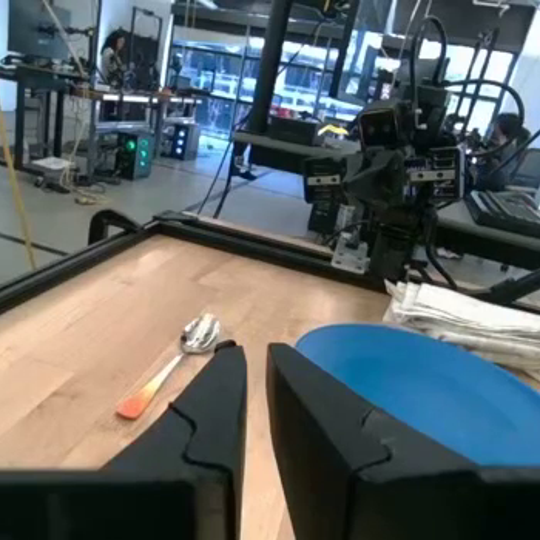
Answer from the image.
Query: Estimate how much forward motion is left before the fingertips draw level with the blue bowl at (451, 394).
a. 160.9 centimetres
b. 31.3 centimetres
c. 54.0 centimetres
d. 93.2 centimetres
Result: b
Query: From the gripper's perspective, how far above or below its aim is the pale peach handle at (136, 403)?
a. 16.6 centimetres up
b. 16.6 centimetres down
Result: b
Query: How far ahead, along the approach direction, is the pale peach handle at (136, 403) from the gripper fingers?
a. 13.0 centimetres
b. 23.8 centimetres
Result: b
Query: Forward distance along the gripper's pointing direction, fingertips to the spoon at (201, 332)?
a. 35.1 centimetres
b. 9.0 centimetres
c. 17.8 centimetres
Result: a
